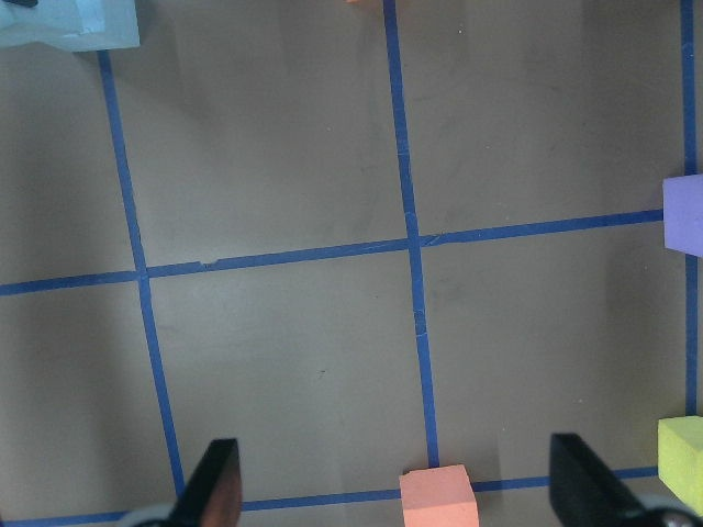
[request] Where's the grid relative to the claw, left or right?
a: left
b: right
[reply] b
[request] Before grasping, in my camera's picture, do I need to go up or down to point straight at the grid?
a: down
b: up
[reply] b
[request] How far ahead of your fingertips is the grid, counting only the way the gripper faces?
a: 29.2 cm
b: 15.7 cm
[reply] a
